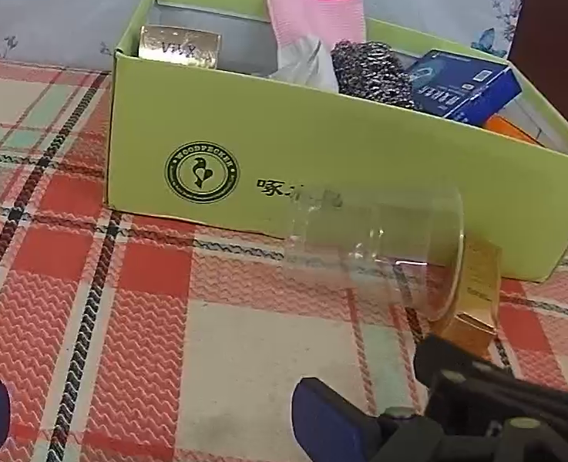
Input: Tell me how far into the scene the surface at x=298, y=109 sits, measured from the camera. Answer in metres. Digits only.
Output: 0.26
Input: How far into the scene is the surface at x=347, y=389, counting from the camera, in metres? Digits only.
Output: 0.24
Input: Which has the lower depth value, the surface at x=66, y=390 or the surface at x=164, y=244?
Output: surface at x=66, y=390
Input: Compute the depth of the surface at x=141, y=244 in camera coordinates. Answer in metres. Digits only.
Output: 0.27
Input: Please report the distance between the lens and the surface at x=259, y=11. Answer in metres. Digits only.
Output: 0.38
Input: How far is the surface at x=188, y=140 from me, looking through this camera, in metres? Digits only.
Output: 0.27
